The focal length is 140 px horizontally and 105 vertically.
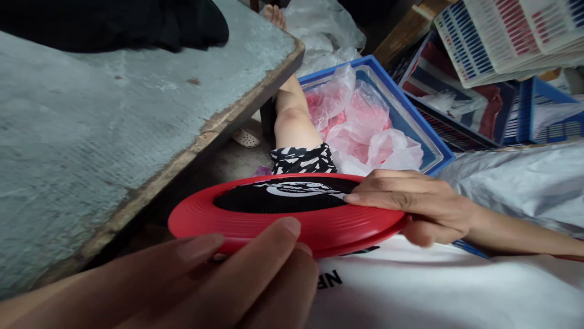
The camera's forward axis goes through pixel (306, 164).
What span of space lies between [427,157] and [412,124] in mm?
294

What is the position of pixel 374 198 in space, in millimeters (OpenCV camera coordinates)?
(58, 38, 122)

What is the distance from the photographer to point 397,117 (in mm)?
822

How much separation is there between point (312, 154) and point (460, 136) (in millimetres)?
1118

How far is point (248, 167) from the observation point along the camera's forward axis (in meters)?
0.905

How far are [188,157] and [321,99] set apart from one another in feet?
1.821

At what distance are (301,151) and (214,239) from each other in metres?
0.313

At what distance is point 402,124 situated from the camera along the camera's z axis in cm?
83.6

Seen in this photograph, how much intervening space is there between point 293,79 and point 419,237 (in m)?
0.657

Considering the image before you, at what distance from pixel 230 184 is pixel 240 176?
66.4cm

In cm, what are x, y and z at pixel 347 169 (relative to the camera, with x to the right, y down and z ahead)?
(11.8, 2.1, 40.1)

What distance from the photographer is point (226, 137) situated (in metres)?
0.299

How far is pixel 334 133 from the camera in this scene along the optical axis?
52.4 cm

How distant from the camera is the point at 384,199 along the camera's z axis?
0.393 ft

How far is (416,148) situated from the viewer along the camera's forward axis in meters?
0.567

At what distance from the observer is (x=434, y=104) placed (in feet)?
3.368

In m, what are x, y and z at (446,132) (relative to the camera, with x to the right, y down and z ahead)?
(0.898, -0.263, 0.915)

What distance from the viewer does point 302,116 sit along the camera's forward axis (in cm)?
43.6
